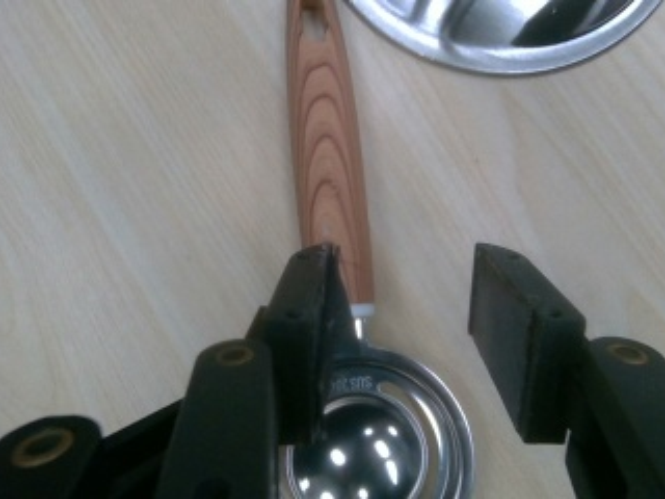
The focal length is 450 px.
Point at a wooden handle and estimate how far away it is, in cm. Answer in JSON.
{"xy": [329, 163], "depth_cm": 14.7}
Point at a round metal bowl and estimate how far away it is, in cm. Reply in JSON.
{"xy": [493, 36], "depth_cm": 16.7}
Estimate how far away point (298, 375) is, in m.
0.070
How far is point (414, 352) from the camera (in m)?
0.161
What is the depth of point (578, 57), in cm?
16.7
